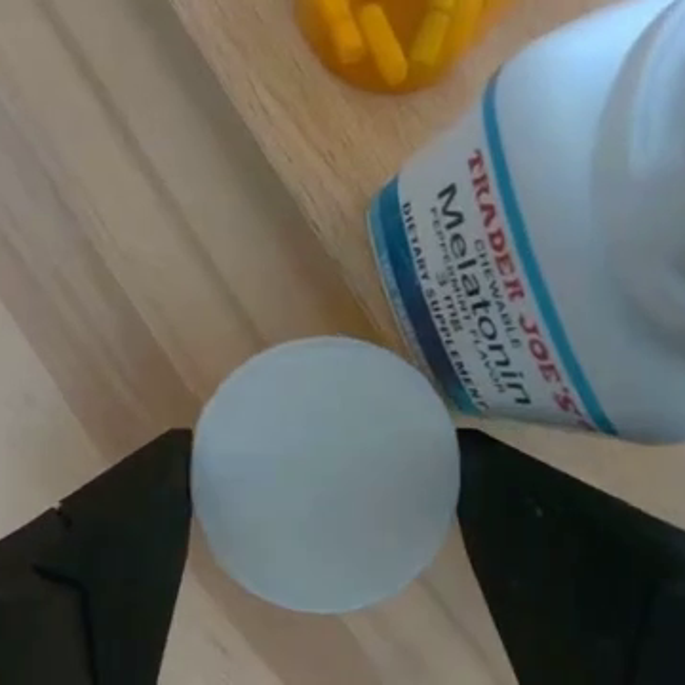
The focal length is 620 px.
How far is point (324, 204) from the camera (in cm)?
12.4
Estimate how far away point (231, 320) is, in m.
0.163
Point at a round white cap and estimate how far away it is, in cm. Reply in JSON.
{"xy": [328, 470], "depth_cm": 9.9}
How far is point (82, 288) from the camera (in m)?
0.159
